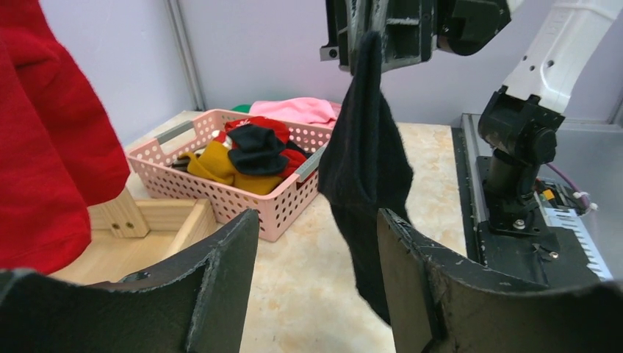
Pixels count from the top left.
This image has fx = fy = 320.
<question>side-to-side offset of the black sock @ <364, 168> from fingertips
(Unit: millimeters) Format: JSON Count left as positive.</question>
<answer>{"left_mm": -21}</answer>
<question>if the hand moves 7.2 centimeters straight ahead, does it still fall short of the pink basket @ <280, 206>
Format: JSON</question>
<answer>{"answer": true}</answer>
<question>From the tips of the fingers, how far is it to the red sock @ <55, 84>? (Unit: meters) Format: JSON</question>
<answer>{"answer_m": 0.214}</answer>
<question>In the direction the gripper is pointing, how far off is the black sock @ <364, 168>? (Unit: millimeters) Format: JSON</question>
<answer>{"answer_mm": 9}</answer>
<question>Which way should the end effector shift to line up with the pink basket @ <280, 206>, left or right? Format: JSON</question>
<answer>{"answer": "left"}</answer>
